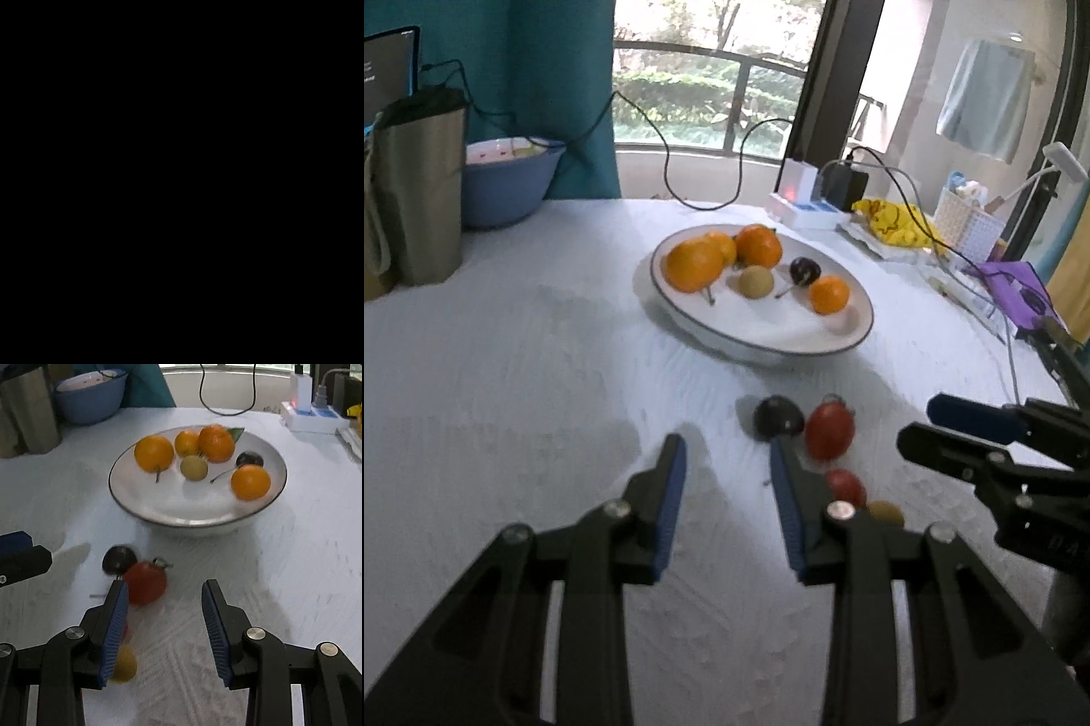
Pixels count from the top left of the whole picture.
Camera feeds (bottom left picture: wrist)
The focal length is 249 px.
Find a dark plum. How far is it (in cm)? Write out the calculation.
Position in the image: (119, 559)
Endpoints: (104, 572), (132, 548)
Size in pixels = sqrt((132 - 104)**2 + (572 - 548)**2) = 37 px
Real size ~ 2.9 cm
Depth = focal length * real size / size in pixels = 249 * 2.9 / 37 = 19.5 cm
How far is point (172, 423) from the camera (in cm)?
39.2
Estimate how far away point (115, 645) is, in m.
0.09
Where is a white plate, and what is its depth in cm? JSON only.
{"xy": [276, 487], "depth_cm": 20.7}
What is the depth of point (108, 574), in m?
0.19
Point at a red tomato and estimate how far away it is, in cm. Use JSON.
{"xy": [145, 582], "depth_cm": 16.0}
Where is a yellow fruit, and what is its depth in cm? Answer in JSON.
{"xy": [124, 664], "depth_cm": 12.7}
